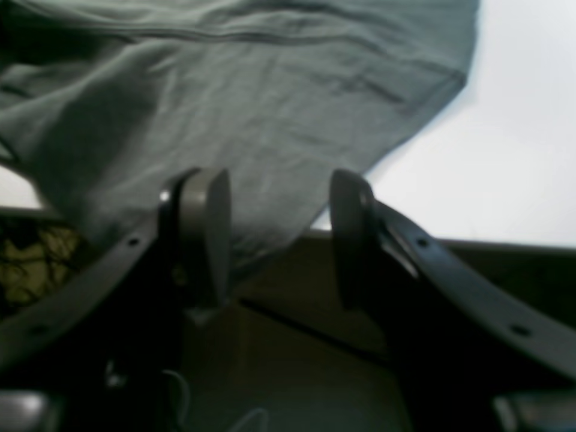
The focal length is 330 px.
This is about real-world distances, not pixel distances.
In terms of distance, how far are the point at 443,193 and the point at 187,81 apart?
131 mm

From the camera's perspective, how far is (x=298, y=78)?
16.7cm

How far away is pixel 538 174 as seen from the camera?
173 mm

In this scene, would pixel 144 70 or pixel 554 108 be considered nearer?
pixel 144 70

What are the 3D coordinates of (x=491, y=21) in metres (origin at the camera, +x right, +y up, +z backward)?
(0.141, 0.135, -0.234)

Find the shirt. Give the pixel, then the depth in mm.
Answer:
(223, 114), 147 mm

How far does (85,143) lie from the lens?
4.88 inches

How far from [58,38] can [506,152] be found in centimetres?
22.8

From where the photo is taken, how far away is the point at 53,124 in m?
0.117

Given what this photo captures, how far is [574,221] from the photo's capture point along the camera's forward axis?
16.2 cm

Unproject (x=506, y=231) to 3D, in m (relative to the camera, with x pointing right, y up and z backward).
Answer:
(0.099, -0.007, -0.154)

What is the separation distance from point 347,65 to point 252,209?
102mm

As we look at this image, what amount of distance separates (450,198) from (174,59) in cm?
14.7

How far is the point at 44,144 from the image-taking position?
0.116 meters

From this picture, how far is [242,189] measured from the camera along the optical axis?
0.431ft

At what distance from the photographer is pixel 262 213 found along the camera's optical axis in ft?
0.420
